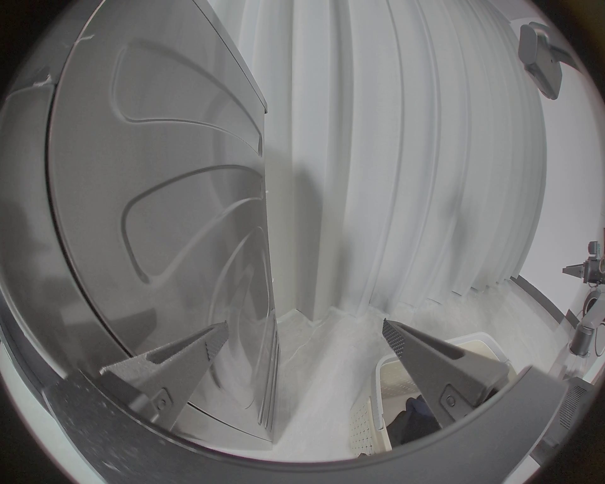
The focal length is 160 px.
closer to camera (the spot at pixel (260, 185) vs the spot at pixel (280, 208)) = spot at pixel (260, 185)
viewer distance to the spot at pixel (160, 299) (cm) = 6.9
the spot at pixel (388, 313) depth value (cm) = 76.8
the spot at pixel (326, 173) vs the spot at pixel (270, 233) closest = spot at pixel (326, 173)
the spot at pixel (412, 116) z-depth (cm) = 44.3
real distance the spot at pixel (270, 233) to the spot at pixel (280, 208) (cm) = 9.7
the spot at pixel (260, 185) → the spot at pixel (160, 299) length (cm) = 27.7
